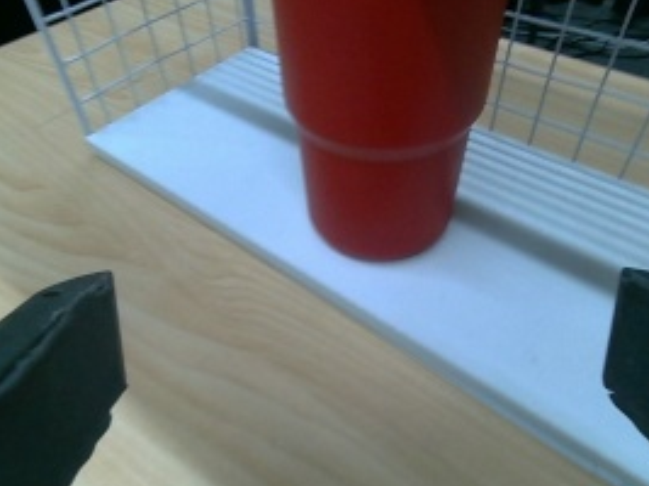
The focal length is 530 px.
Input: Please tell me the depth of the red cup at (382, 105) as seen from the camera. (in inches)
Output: 7.9 in or so.
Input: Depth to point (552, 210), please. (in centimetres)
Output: Point (552, 210) sits about 29.2 cm away.
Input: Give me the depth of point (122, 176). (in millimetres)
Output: 335 mm.
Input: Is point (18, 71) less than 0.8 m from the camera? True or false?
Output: True
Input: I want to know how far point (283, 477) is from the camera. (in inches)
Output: Estimated at 8.0 in.
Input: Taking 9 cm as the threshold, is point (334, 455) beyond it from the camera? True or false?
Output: True
